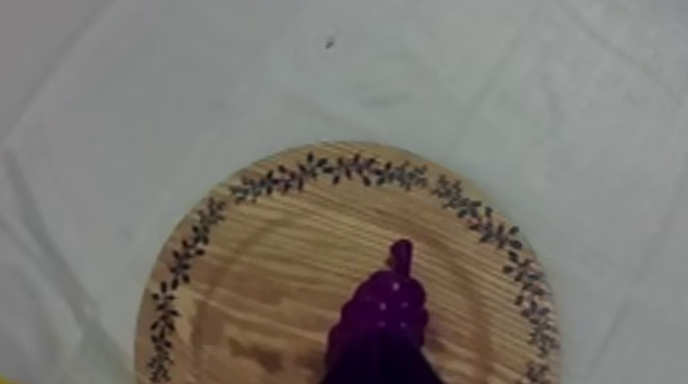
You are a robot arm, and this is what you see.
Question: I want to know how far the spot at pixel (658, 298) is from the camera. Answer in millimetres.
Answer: 368 millimetres.

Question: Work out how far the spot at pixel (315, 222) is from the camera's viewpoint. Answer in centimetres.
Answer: 44.7 centimetres.

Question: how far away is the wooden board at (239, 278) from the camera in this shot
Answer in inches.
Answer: 17.6 inches.

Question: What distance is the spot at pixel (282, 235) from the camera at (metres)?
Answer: 0.450 metres.

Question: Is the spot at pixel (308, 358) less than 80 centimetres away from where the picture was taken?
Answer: Yes.

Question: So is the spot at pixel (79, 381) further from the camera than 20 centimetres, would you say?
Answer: Yes.

